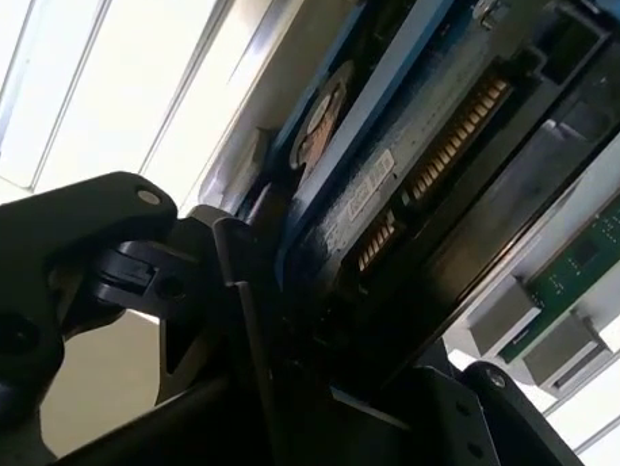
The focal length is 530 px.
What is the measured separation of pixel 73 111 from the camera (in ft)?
0.746

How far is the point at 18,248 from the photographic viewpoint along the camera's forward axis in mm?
75

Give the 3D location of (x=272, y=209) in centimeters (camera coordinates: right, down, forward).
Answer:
(-1.1, -0.7, 15.7)

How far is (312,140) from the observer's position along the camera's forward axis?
162 millimetres

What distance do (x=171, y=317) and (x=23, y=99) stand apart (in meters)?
0.171

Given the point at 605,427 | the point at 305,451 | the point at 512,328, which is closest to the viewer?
the point at 305,451

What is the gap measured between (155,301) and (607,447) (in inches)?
12.85

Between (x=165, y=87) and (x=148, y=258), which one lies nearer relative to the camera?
(x=148, y=258)

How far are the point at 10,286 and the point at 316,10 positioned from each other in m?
0.173

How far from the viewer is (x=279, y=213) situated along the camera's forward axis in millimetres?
153

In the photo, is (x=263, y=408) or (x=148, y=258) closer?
(x=263, y=408)

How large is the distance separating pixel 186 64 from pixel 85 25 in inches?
1.62

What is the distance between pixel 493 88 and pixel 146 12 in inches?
6.47

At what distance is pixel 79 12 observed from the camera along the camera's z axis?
0.210 meters

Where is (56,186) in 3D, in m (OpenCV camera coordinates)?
(-0.117, -0.021, 0.243)

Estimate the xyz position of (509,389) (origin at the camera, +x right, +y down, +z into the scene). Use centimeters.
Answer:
(4.2, 3.3, 11.1)

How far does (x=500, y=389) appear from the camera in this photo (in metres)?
0.108

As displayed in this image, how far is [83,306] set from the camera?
93 mm

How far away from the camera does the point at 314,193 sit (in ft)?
0.433

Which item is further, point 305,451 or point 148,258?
point 148,258

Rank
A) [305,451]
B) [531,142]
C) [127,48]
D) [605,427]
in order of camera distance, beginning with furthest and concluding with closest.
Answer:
[605,427], [127,48], [531,142], [305,451]

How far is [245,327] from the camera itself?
82 mm

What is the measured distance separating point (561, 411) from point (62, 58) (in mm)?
314
